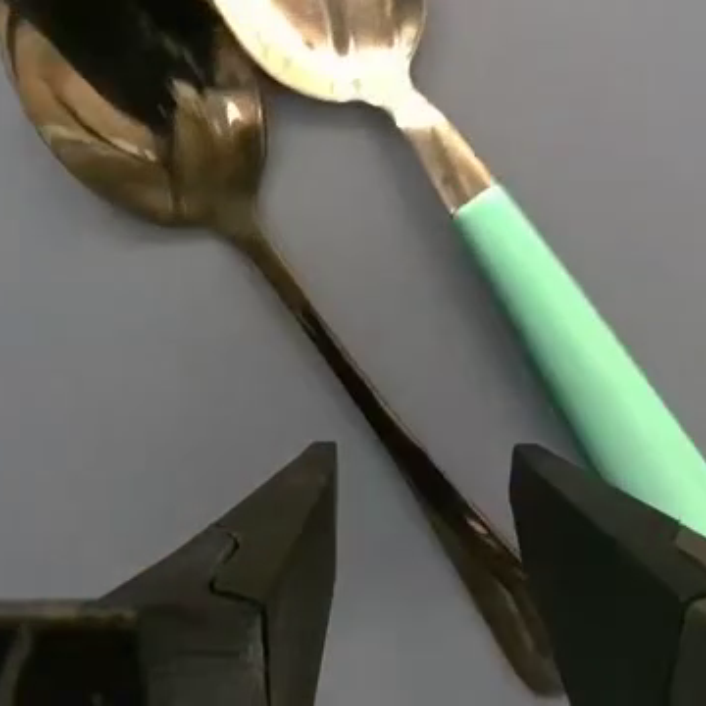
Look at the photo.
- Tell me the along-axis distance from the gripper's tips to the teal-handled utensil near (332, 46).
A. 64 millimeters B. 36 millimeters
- B
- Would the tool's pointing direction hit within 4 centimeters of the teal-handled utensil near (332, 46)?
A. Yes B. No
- B
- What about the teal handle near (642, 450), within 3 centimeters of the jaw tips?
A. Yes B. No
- B
